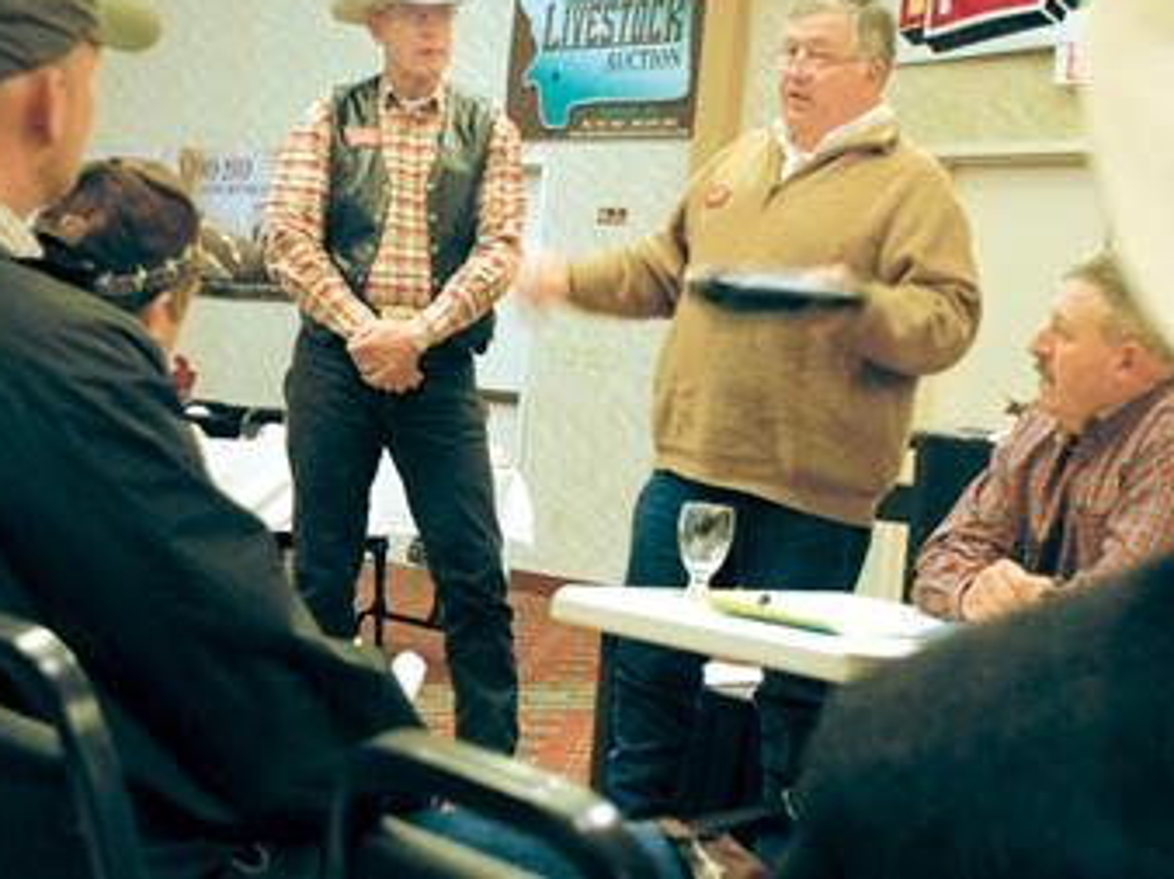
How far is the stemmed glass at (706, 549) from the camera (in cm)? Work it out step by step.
Edges: (707, 502), (702, 596)
Physical size ~ 13.3 cm
Apparent size = sqrt((707 - 702)**2 + (596 - 502)**2) = 94 px
Focal length ~ 1710 px
Distance from the camera = focal length * physical size / apparent size = 1710 * 13.3 / 94 = 241.9 cm
